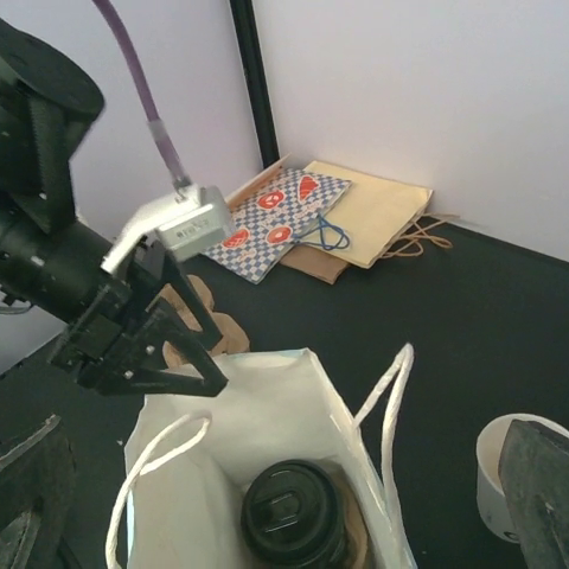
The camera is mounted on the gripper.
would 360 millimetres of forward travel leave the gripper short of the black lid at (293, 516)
No
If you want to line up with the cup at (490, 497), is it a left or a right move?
Right
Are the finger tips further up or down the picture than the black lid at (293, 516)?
Up
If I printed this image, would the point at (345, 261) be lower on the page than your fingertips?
No
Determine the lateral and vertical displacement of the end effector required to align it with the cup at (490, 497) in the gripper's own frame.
Right: 18 centimetres; down: 27 centimetres
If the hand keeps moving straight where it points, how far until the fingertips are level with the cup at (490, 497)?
21 centimetres
